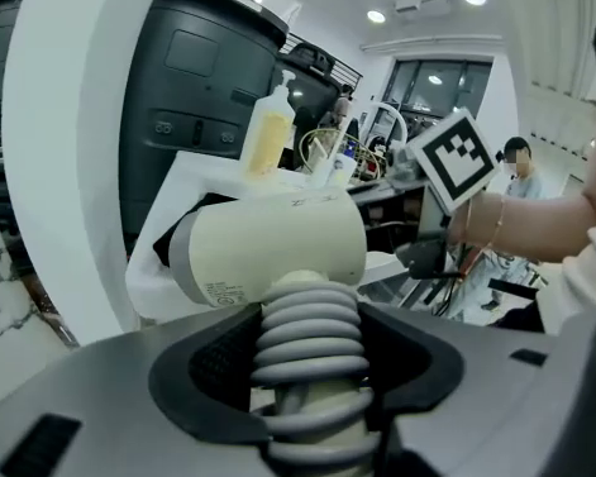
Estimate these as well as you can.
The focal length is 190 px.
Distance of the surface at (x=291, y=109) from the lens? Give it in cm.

42

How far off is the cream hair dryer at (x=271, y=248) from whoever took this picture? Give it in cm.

10

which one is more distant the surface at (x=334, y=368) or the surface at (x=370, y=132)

surface at (x=370, y=132)

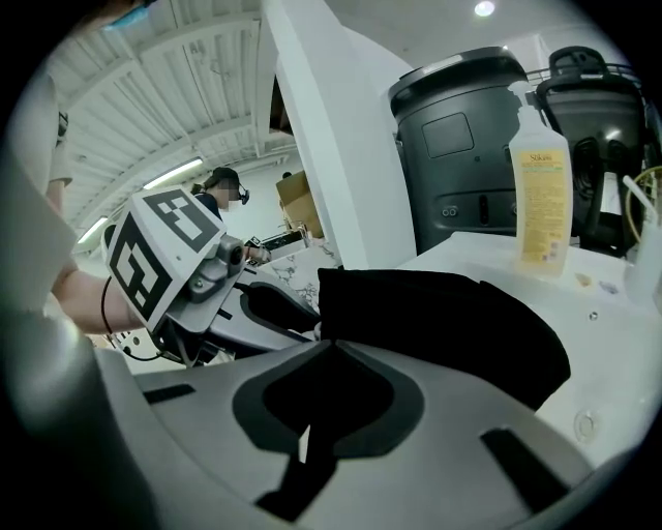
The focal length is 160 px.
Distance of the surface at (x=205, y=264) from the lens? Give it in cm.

10

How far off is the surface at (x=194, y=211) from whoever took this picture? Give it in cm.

10

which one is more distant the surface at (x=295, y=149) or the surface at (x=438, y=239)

surface at (x=295, y=149)

